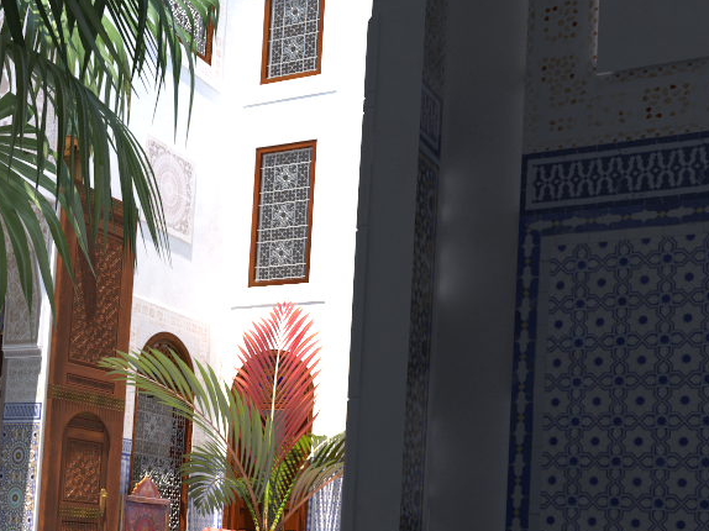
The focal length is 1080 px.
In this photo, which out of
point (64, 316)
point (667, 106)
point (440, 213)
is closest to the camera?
point (667, 106)

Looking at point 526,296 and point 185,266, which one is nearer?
point 526,296

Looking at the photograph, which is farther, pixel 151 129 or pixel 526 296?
pixel 151 129

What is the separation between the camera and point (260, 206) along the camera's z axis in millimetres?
7622

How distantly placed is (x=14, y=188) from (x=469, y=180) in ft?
8.58

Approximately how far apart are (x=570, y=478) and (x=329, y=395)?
17.9 feet

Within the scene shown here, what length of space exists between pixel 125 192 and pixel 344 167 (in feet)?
15.3

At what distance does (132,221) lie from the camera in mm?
2857

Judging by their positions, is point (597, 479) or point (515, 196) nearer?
point (597, 479)

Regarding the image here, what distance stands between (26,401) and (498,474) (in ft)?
15.1

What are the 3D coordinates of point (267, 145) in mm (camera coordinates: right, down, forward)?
(-599, -800, 7669)

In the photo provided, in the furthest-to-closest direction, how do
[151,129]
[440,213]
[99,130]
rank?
[151,129], [99,130], [440,213]

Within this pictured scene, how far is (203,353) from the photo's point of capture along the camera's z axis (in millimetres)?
7173

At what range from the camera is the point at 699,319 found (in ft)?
5.06

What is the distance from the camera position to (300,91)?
766cm

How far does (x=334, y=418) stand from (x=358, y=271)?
18.2ft

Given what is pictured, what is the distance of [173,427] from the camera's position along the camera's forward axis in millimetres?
7011

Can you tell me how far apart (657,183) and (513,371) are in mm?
332

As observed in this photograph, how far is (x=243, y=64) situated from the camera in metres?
7.93

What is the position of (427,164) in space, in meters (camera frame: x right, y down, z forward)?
(0.11, -0.15, 1.74)

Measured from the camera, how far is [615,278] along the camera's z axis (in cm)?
161

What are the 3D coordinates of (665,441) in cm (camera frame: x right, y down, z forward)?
(43, 24, 152)

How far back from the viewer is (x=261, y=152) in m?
7.69
